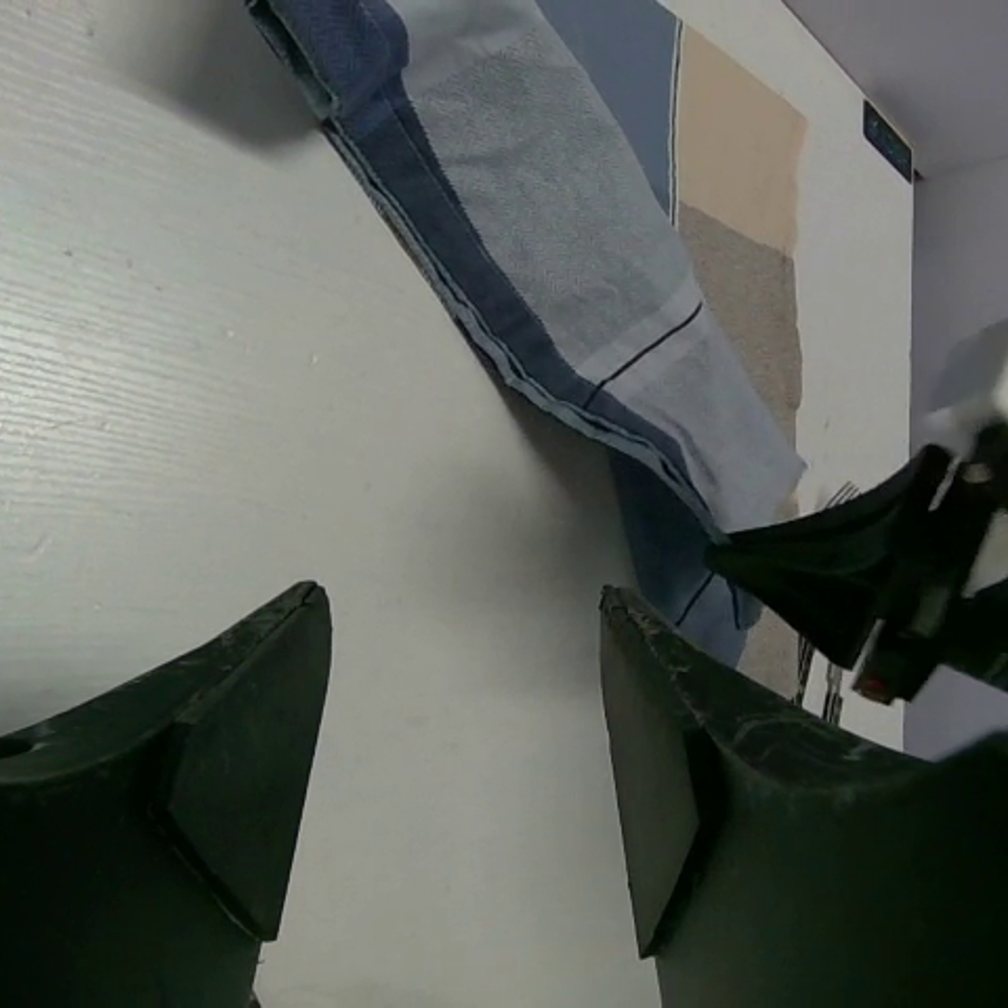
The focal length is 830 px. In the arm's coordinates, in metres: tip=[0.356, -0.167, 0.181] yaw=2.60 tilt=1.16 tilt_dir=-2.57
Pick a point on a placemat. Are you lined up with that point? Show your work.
Placemat: at (572, 232)
Where the gripper would land if lowered straight down: (116, 593)
Error right in the picture ~ 0.187 m
Error up in the picture ~ 0.166 m
Picture right, in the arm's axes = (cos(yaw), sin(yaw)) = (cos(2.60), sin(2.60)) = (-0.857, 0.516)
Picture up, in the arm's axes = (-sin(yaw), cos(yaw)) = (-0.516, -0.857)
Move = error right * picture right + error up * picture up = 0.187 * (-0.857, 0.516) + 0.166 * (-0.516, -0.857) = (-0.246, -0.046) m
Target = tip + move = (0.356, -0.167) + (-0.246, -0.046) = (0.110, -0.213) m
Length of the move = sqrt((-0.246)**2 + (-0.046)**2) = 0.250 m
Lined up (within 0.02 m)? 0.250 >= 0.02, so no
